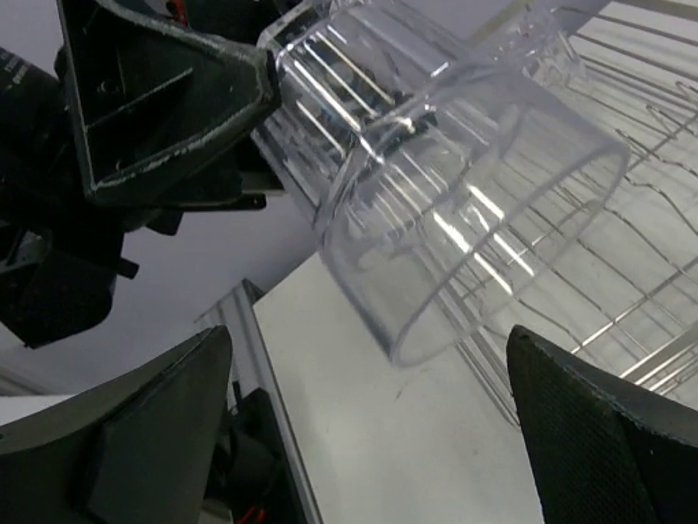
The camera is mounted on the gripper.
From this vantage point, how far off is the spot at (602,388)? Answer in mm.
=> About 99 millimetres from the camera.
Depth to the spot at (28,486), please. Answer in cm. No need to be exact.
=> The camera is 7 centimetres from the spot at (28,486).
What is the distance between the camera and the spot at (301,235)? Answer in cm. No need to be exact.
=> 75 centimetres.
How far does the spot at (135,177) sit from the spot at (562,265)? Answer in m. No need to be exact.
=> About 0.39 metres.
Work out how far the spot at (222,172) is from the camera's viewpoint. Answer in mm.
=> 216 millimetres, roughly.
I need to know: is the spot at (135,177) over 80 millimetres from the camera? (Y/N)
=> Y
